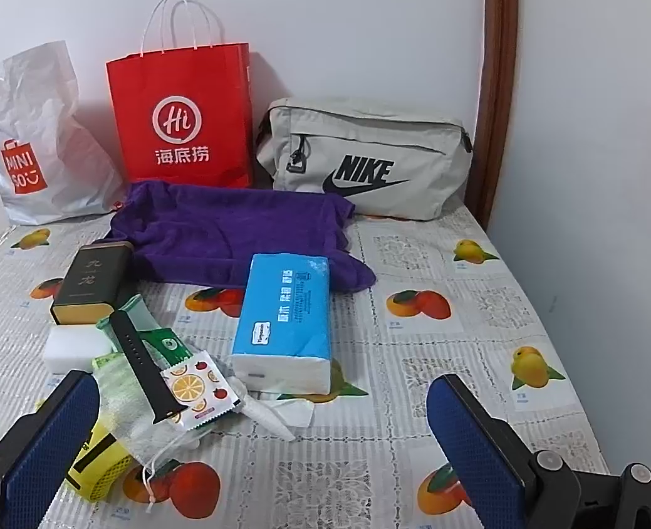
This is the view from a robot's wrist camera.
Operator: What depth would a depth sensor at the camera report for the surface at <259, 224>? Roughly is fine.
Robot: 601 millimetres
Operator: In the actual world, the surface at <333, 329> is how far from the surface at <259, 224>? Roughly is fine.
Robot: 244 millimetres
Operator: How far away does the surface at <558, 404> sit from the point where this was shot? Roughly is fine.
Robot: 350 millimetres
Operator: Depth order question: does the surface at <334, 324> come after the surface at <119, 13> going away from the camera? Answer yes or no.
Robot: no
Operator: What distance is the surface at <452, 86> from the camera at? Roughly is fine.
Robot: 718 millimetres
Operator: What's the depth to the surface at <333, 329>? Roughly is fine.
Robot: 434 millimetres
